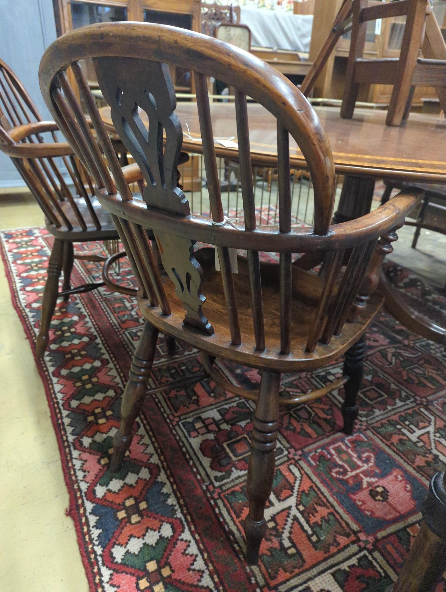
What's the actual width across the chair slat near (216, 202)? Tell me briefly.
Somewhere near 1.9 centimeters.
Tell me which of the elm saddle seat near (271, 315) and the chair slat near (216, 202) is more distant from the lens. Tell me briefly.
That would be the elm saddle seat.
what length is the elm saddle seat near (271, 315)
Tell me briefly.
That's around 52.5 centimeters.
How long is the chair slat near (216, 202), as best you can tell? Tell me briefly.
42.9 centimeters end to end.
